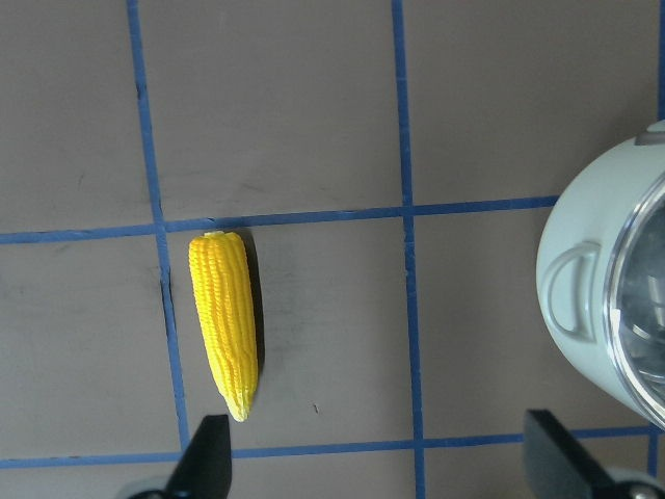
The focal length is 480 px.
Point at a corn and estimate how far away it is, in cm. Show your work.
Pixel: (218, 259)
Opposite edges: (213, 232), (242, 420)
Size in pixels = √((242 - 213)² + (420 - 232)²) = 190 px
Real size ≈ 18.3 cm
Depth = focal length × real size / size in pixels = 480 × 18.3 / 190 = 46.2 cm
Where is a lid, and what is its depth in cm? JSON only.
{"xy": [636, 276], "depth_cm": 39.8}
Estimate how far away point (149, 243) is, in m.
0.471
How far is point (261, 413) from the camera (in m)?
0.494
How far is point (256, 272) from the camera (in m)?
0.474
